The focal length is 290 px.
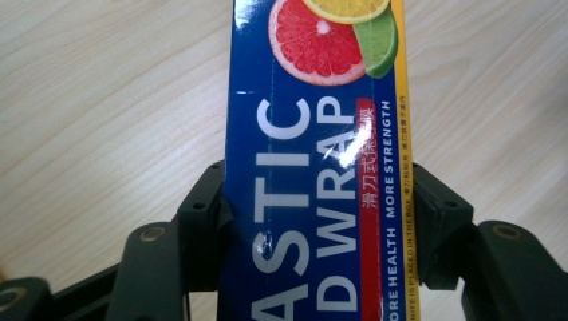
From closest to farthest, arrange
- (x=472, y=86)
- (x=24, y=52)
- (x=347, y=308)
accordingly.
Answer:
(x=347, y=308) → (x=24, y=52) → (x=472, y=86)

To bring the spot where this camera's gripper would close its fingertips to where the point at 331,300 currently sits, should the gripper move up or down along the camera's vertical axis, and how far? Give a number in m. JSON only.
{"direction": "down", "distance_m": 0.029}

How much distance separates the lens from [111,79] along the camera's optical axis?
0.188 meters

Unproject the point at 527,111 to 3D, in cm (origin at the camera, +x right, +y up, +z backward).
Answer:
(20.1, 4.1, -23.8)

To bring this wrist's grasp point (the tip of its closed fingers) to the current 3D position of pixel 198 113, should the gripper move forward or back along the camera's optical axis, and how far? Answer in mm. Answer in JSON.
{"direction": "forward", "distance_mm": 83}

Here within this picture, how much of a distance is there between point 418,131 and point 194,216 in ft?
0.655

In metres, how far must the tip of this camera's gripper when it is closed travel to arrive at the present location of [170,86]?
0.131

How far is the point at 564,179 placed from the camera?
244 millimetres

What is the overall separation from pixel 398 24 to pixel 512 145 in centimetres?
21.2

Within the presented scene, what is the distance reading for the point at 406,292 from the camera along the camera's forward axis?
0.077 meters

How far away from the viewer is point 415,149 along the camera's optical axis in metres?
0.222

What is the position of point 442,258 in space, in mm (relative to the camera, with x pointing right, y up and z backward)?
(41, -25, -74)

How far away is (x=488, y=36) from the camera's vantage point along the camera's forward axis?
232 mm

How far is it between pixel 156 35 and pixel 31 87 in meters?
0.083

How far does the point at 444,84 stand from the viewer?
22.6 cm

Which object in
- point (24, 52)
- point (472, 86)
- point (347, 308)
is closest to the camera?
point (347, 308)

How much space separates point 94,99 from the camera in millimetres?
186

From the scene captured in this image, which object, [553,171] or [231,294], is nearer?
[231,294]

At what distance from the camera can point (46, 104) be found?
18.2 centimetres

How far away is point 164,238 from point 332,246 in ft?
0.139

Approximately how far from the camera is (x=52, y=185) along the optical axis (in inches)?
7.20

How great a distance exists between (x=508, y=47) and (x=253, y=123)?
0.844ft

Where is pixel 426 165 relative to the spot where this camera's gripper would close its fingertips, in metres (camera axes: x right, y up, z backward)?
(0.100, 0.004, -0.110)

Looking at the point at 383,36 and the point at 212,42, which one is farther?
the point at 212,42

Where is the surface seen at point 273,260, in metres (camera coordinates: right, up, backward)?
(-0.003, -0.026, -0.077)

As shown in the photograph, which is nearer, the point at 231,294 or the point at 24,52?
the point at 231,294

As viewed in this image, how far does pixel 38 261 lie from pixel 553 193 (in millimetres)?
388
